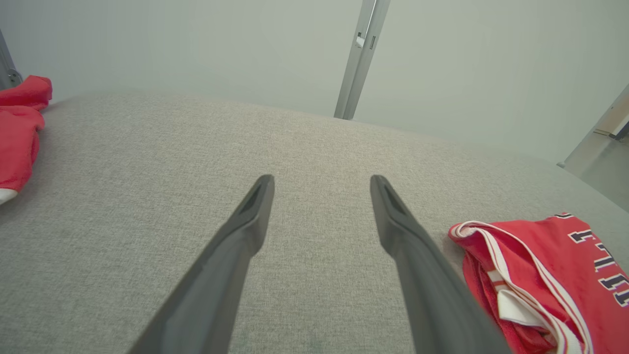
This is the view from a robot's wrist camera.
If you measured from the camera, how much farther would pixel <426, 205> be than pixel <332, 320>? 114 mm farther.
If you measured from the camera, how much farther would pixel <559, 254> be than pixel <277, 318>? 62 mm farther.
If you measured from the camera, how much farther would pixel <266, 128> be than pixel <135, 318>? 216 mm farther.
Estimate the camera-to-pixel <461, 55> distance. Maybe 718 mm.
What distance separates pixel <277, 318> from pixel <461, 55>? roughly 860 mm
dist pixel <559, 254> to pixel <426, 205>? Just about 133 mm.
